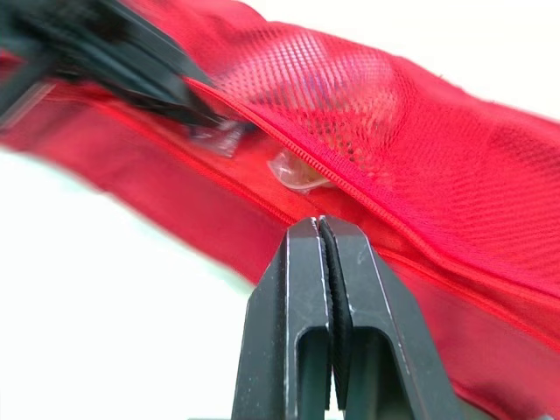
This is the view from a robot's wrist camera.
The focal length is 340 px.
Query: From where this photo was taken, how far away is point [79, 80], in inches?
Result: 6.2
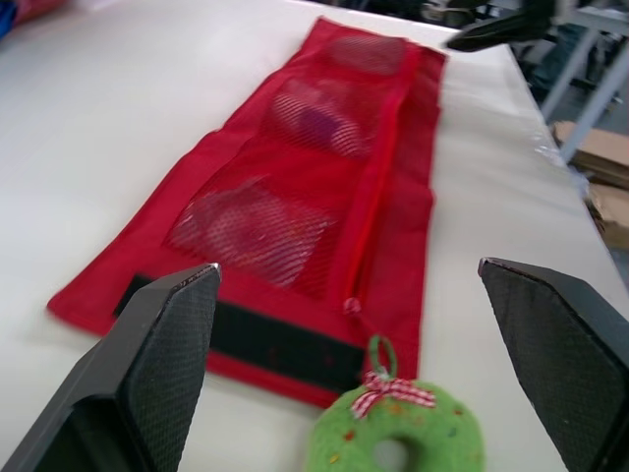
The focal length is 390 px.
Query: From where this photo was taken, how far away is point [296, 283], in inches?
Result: 8.2
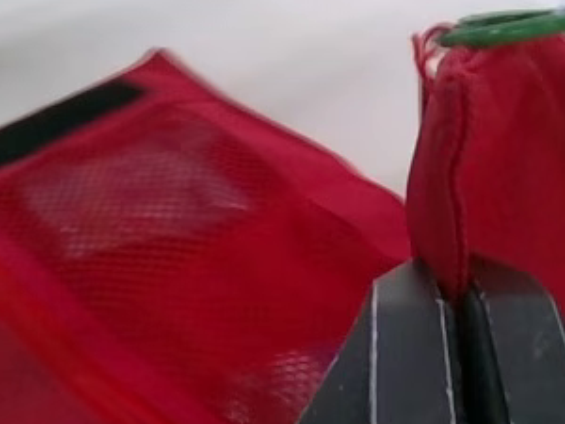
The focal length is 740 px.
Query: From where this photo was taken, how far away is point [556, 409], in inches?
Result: 2.4
